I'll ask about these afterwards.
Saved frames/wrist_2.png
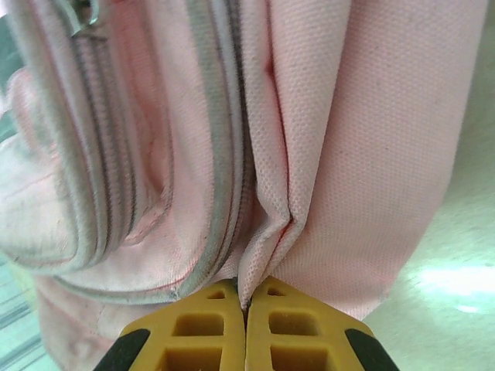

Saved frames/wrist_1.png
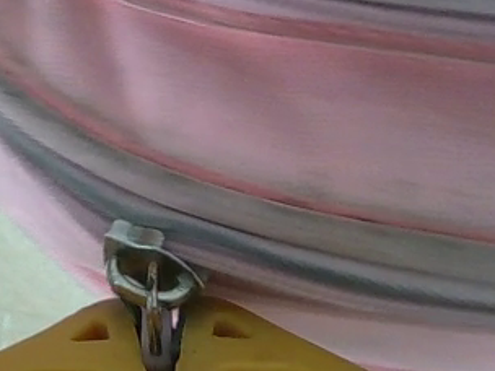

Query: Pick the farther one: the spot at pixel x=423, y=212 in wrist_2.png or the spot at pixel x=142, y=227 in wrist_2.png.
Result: the spot at pixel x=142, y=227 in wrist_2.png
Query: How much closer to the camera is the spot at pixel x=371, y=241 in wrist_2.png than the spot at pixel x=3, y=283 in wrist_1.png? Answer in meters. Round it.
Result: 0.16 m
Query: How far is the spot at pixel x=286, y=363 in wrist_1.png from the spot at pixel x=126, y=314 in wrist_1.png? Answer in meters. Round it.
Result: roughly 0.02 m
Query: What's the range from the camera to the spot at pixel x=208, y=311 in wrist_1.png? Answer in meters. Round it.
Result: roughly 0.09 m
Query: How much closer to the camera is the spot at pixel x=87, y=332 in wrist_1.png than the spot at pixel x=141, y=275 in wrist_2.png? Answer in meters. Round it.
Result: 0.03 m
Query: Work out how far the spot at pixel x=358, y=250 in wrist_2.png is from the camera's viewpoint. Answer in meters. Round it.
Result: roughly 0.08 m
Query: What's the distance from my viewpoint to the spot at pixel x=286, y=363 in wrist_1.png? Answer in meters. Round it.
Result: roughly 0.08 m
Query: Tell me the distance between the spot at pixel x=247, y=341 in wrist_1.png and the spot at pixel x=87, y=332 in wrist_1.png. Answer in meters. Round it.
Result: roughly 0.02 m
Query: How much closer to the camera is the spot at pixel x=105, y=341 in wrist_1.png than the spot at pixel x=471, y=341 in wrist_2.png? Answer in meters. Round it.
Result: 0.02 m
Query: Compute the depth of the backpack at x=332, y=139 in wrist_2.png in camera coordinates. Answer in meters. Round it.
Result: roughly 0.07 m
